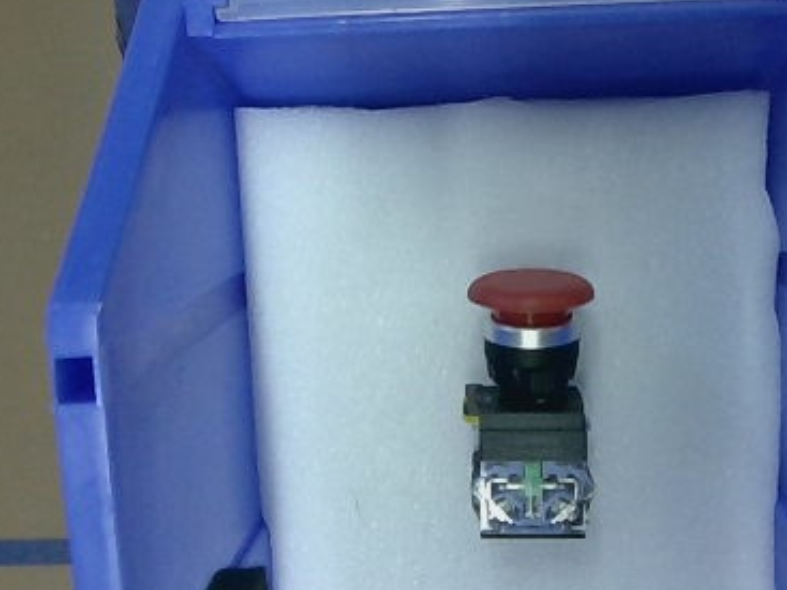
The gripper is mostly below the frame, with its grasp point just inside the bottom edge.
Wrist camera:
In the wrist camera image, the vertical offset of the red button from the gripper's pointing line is 2 cm up.
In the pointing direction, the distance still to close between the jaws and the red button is 13 cm.
